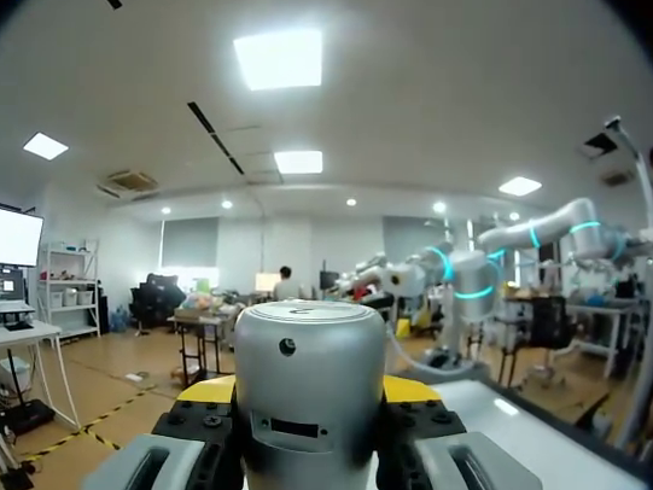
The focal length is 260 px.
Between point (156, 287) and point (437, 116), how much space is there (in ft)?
18.47

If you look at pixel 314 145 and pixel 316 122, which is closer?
pixel 316 122

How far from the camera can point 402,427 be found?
60 mm

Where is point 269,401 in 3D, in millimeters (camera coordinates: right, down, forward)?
(-17, 47, 65)

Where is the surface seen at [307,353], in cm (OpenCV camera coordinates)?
(-0.5, 3.0, 6.6)

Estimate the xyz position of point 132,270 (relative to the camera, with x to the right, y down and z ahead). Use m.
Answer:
(-4.128, 0.457, 4.292)

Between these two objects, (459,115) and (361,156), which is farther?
(361,156)

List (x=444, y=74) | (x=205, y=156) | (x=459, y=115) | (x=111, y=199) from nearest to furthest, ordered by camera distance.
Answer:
1. (x=444, y=74)
2. (x=459, y=115)
3. (x=205, y=156)
4. (x=111, y=199)

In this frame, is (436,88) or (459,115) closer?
(436,88)

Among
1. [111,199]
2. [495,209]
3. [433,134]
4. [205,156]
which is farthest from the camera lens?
[495,209]

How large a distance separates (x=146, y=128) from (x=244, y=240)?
3.21 meters

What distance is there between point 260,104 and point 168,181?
239.2 cm

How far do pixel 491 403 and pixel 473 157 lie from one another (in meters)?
3.27

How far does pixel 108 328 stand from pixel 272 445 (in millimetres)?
5372

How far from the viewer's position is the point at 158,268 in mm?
4910

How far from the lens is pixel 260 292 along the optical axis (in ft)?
15.25

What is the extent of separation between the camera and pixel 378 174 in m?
3.73

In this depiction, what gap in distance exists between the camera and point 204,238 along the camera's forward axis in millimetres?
4923

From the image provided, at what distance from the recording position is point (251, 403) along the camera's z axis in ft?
0.22

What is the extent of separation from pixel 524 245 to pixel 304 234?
4534 millimetres

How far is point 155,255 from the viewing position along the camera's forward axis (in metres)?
4.99

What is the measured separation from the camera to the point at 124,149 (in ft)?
7.31

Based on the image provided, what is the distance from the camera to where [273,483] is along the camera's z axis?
5.9 cm
